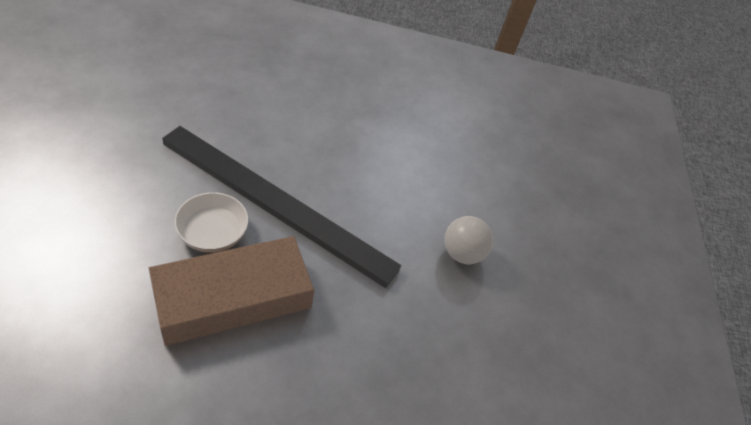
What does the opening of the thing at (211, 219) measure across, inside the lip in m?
0.058 m
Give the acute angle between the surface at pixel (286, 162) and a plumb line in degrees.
90°
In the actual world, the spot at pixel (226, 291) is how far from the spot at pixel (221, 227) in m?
0.084 m
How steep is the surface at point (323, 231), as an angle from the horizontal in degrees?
0°
